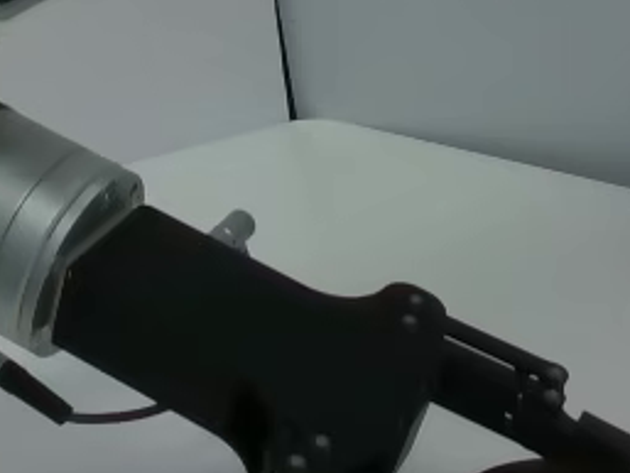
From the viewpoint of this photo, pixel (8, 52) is 0.881 m away.
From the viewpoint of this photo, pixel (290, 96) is 0.999 m away.
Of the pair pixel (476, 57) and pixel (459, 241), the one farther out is pixel (476, 57).
